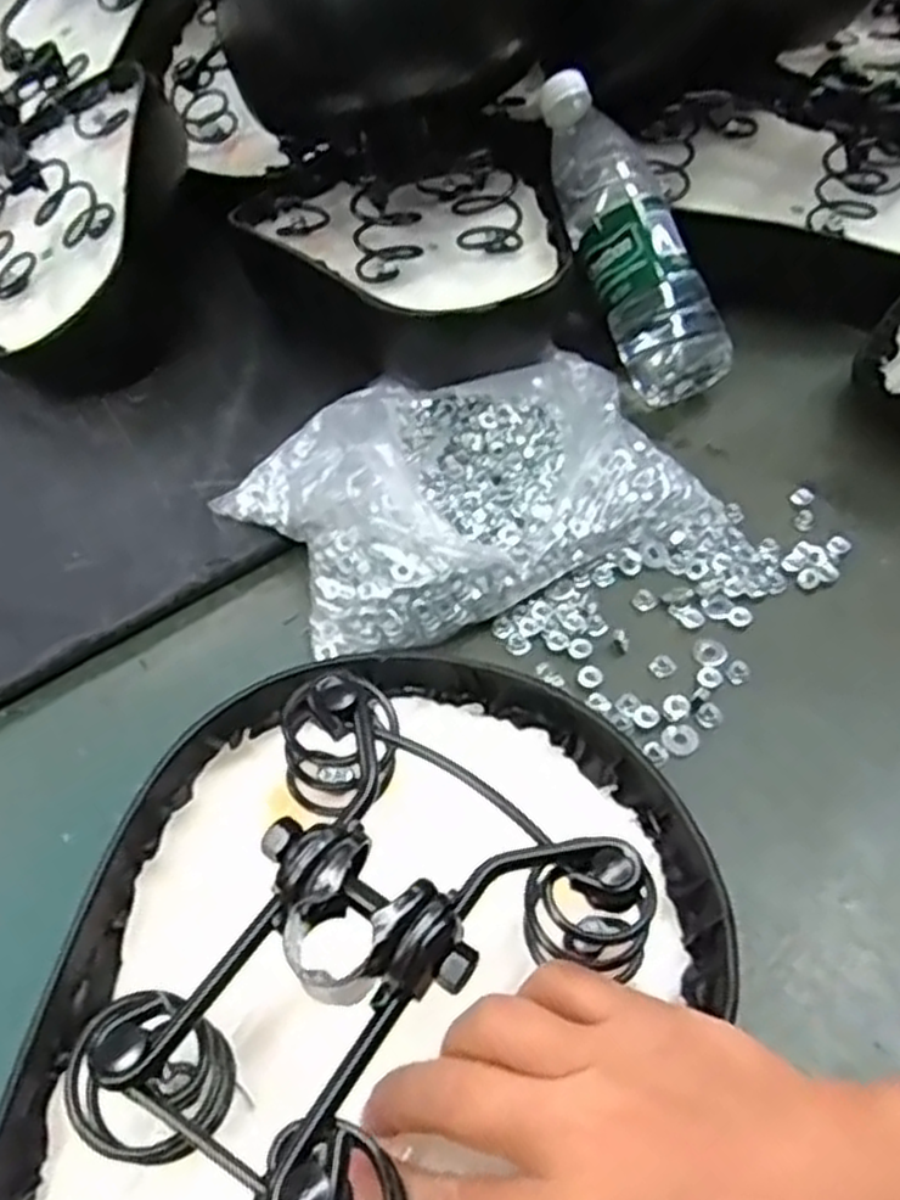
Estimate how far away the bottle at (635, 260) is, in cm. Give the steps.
Opposite edges: (559, 71), (696, 396)
Physical size ≈ 23.5 cm
Size in the image = √((696 - 559)² + (396 - 71)²) = 353 px
Focal length ≈ 920 px
Depth = focal length × physical size / size in the image = 920 × 23.5 / 353 = 61.2 cm
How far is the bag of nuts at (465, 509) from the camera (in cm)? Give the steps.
Opposite edges: (214, 502), (784, 584)
Physical size ≈ 33.3 cm
Size in the image = √((784 - 214)² + (584 - 502)²) = 576 px
Depth = focal length × physical size / size in the image = 920 × 33.3 / 576 = 53.2 cm
